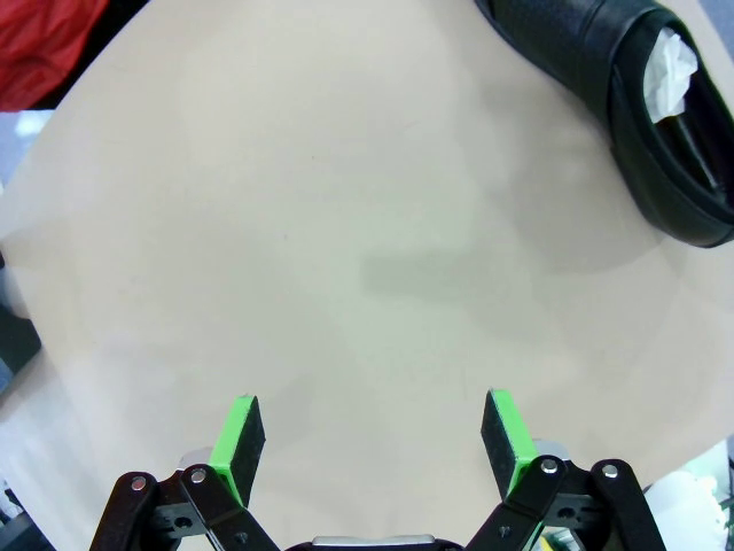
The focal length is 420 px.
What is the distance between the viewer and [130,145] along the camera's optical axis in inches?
12.04

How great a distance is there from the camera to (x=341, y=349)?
305 millimetres

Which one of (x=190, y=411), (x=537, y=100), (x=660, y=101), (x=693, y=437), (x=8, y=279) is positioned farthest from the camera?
(x=8, y=279)

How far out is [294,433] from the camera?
0.33 meters

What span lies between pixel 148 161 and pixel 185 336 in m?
0.15

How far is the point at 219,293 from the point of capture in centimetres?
31.6

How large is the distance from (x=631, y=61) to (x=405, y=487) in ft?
1.11

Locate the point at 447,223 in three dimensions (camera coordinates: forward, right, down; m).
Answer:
(0.269, 0.053, -0.040)

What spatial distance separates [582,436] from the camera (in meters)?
0.28

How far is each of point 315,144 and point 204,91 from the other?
0.11 meters

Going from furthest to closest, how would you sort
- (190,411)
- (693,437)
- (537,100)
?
(190,411), (693,437), (537,100)

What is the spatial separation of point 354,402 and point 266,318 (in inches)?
3.70

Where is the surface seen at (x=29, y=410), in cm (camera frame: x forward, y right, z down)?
(43.3, -48.5, 18.2)

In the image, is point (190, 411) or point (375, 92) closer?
point (375, 92)

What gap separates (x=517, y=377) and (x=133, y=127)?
0.37 metres

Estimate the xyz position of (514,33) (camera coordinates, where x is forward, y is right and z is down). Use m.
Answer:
(0.213, 0.091, -0.154)

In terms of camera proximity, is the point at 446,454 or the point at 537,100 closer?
the point at 537,100

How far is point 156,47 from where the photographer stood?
282mm

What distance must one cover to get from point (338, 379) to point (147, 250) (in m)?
0.20

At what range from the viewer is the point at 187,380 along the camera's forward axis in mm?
344

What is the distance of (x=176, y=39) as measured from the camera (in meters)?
0.28

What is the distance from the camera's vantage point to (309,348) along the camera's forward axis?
1.018 ft

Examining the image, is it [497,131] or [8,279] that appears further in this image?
[8,279]
